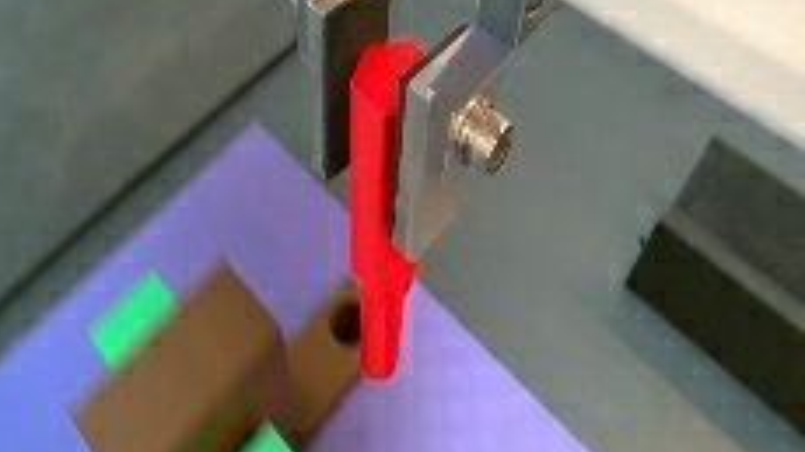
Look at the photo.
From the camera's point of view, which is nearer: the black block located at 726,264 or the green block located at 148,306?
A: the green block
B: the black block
A
